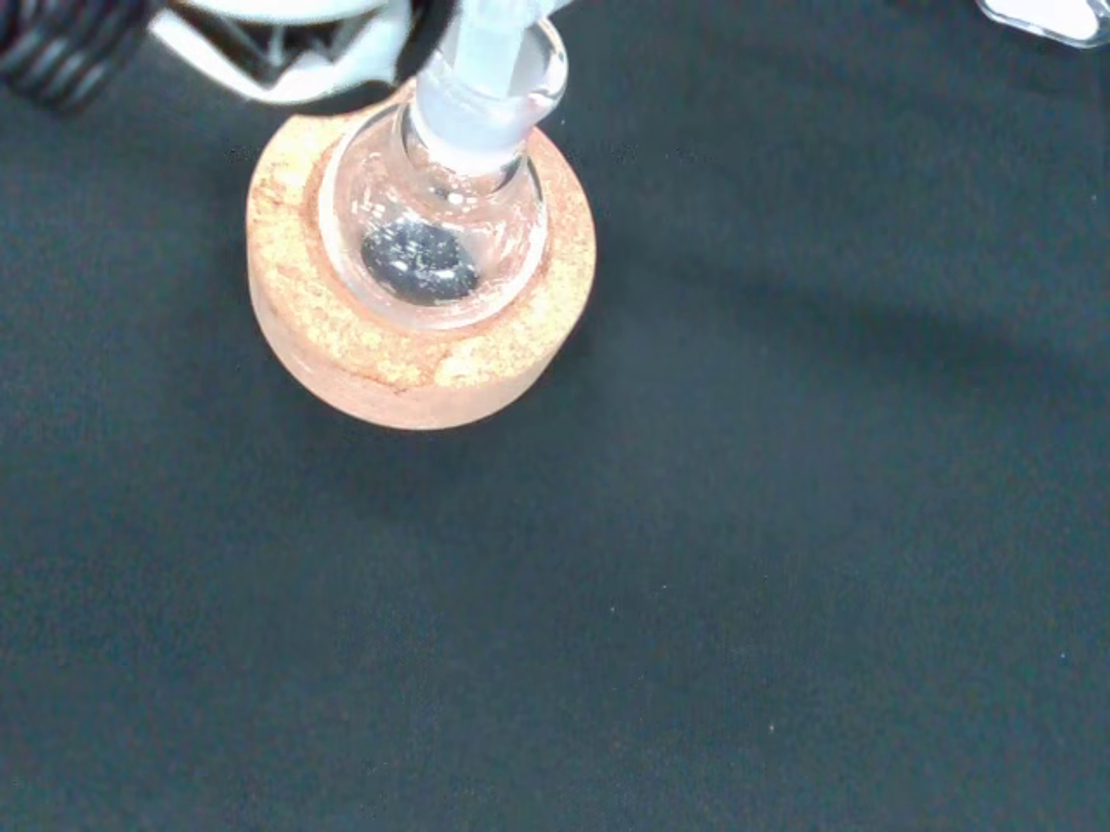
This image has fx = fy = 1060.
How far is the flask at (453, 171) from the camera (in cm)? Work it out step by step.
True span ≈ 4.5 cm
Opposite edges: (333, 157), (540, 182)
Apparent span = √((540 − 333)² + (182 − 157)²) = 209 px
Distance = focal length × true span ÷ apparent span = 1060 × 4.5 ÷ 209 = 22.8 cm
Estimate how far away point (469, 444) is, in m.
0.257
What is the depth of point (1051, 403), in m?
0.309
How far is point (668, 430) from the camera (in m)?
0.273
